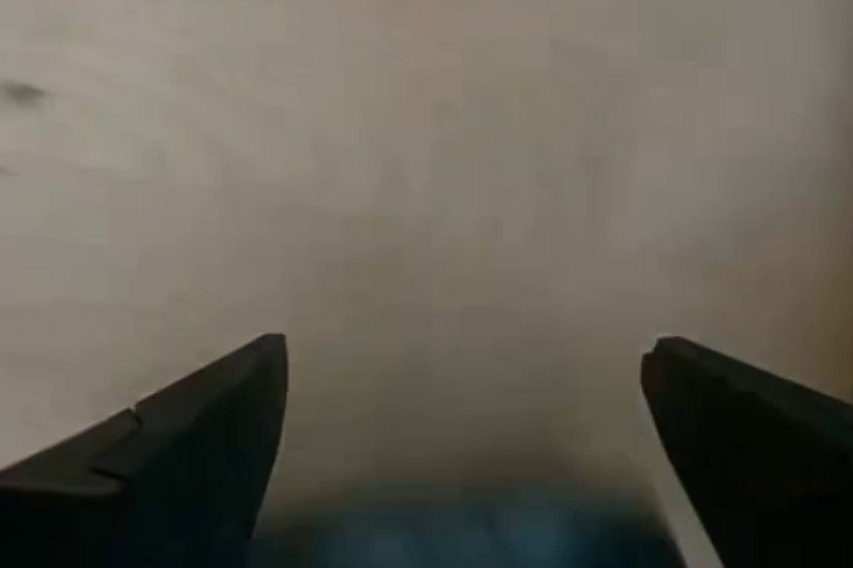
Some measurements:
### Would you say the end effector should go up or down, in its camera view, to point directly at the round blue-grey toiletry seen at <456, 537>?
Down

